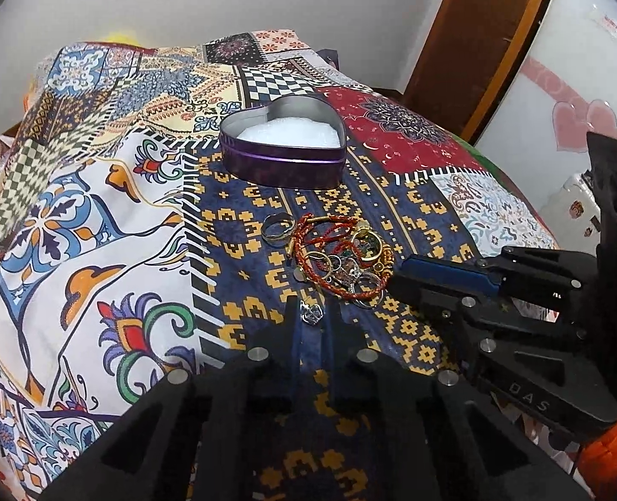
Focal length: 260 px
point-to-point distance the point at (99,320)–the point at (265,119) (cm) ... 19
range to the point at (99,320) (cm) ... 8
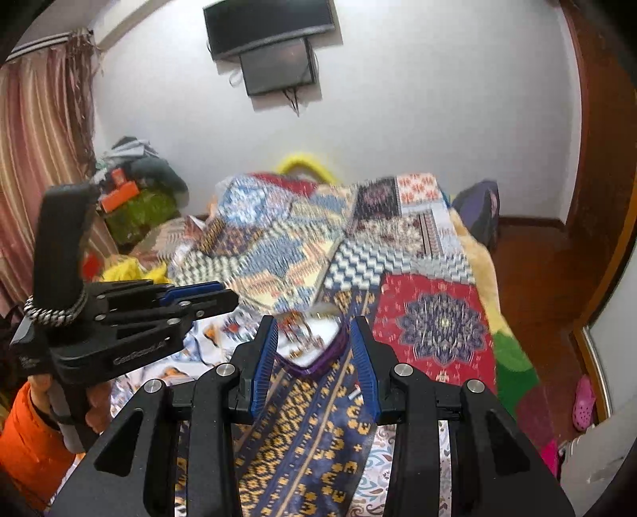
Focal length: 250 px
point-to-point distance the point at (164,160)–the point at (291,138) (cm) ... 97
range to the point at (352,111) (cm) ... 117
